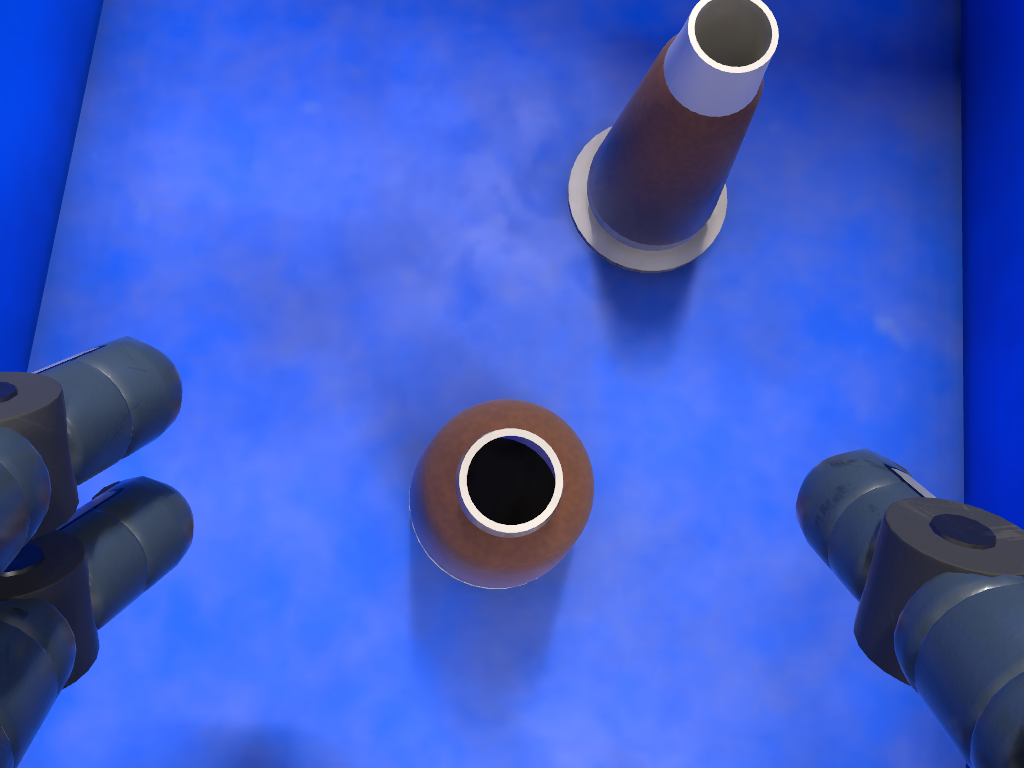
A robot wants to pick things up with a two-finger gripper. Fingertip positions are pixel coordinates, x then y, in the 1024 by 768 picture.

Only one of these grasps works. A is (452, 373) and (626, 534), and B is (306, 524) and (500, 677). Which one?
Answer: A

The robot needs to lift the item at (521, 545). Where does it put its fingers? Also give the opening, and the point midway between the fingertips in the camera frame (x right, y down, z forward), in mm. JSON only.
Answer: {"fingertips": [[411, 417], [597, 564]], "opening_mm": 69, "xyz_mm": [-2, 31, 244]}

